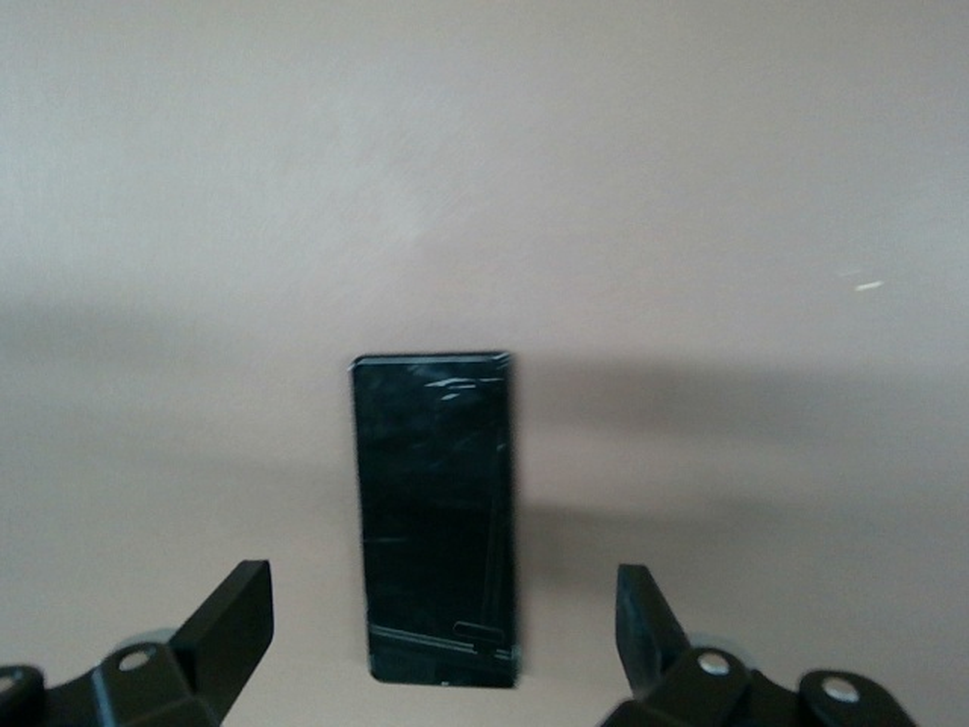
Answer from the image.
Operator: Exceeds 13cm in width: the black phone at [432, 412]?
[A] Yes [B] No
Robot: B
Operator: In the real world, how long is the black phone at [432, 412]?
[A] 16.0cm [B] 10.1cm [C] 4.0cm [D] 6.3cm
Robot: A
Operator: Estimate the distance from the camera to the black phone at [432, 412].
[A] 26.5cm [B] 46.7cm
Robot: A
